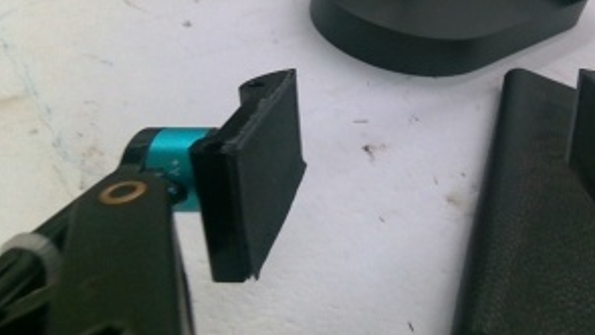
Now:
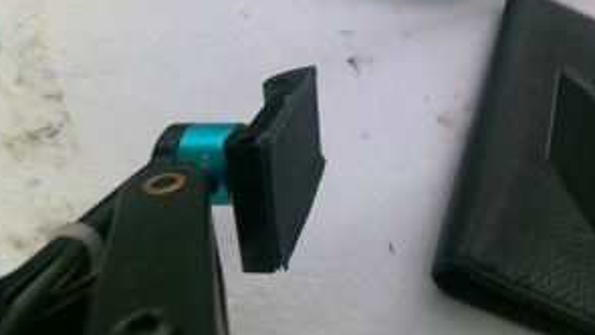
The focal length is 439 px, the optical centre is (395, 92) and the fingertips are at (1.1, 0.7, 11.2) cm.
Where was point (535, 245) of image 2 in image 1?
[540, 319]
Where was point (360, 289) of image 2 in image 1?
out of view
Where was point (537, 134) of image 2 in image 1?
[538, 212]
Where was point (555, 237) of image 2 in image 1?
[559, 310]
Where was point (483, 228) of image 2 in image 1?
[493, 305]
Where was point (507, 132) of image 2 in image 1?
[511, 209]
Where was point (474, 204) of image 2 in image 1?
[484, 282]
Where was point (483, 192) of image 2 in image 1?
[490, 270]
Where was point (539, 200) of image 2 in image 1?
[542, 276]
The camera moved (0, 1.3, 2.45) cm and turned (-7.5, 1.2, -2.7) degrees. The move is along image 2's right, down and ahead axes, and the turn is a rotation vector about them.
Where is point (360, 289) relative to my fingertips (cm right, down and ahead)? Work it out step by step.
Match in image 1: out of view, so can't triangulate
Estimated depth ≈ 13.2 cm
Right of the camera = (x − centre x) × depth / focal length = (360 − 395) × 13.2 / 439 = -1.1 cm
Down from the camera = (y − centre y) × depth / focal length = (289 − 92) × 13.2 / 439 = 5.9 cm
Offset = (right, down, depth) − fingertips = (-1.1, 5.9, 13.2) − (1.1, 0.7, 11.2) = (-2.2, 5.2, 2.0) cm
Between the fingers? no
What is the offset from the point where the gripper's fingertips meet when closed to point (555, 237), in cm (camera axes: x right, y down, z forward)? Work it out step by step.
Match in image 1: (559, 310)
Lens distortion: small
Without the rotation = (559, 310) rotated by (7.5, -1.2, 2.7) degrees = (532, 248)
Disparity in x = 532 − 555 = -23 px
Pixels from centre = 532 − 395 = 137 px
Depth = (focal length × move right − pixels from centre × move ahead) / disparity = (439 × 0 − 137 × 2.45) / (-23) = (0 − 335.65) / (-23) = -335.65 / (-23) = 14.6 cm
Right of the camera = (x − centre x) × depth / focal length = (555 − 395) × 14.6 / 439 = 5.3 cm
Down from the camera = (y − centre y) × depth / focal length = (237 − 92) × 14.6 / 439 = 4.8 cm
Offset = (right, down, depth) − fingertips = (5.3, 4.8, 14.6) − (1.1, 0.7, 11.2) = (4.2, 4.1, 3.4) cm
Between the fingers? no
